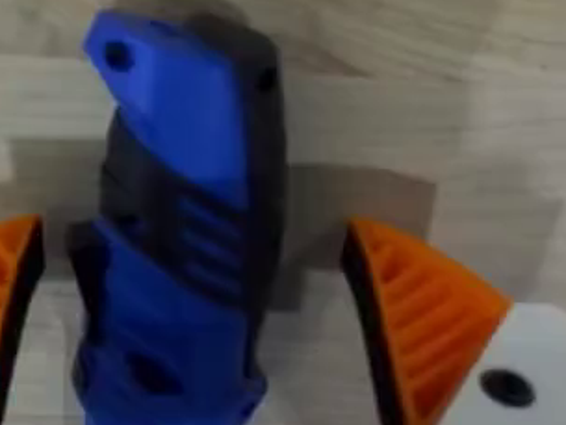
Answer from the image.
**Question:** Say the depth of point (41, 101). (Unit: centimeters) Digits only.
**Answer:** 17.6

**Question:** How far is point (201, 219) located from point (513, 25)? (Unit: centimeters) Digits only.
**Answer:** 9.4

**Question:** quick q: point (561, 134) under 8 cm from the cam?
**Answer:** No

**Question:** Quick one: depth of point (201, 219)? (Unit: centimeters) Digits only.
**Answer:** 15.8

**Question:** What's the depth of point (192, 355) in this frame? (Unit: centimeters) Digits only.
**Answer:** 17.5

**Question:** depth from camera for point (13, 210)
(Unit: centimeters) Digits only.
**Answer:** 19.2

